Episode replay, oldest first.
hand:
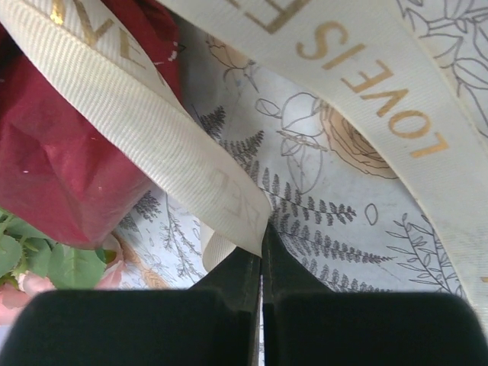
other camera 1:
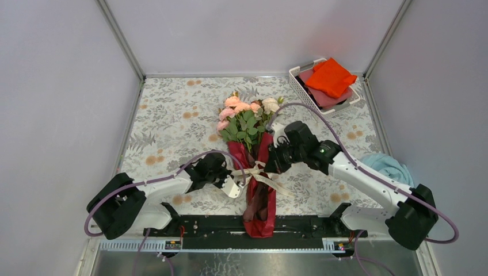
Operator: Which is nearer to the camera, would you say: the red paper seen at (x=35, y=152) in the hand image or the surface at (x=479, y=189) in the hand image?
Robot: the surface at (x=479, y=189) in the hand image
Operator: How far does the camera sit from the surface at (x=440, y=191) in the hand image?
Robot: 0.091m
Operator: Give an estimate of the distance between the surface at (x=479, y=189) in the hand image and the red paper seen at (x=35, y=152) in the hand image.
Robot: 0.164m
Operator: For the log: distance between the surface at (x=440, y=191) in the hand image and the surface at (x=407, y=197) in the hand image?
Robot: 0.011m
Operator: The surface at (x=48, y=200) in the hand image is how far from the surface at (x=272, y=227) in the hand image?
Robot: 0.110m
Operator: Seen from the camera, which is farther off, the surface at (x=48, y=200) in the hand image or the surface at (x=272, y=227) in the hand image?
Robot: the surface at (x=48, y=200) in the hand image
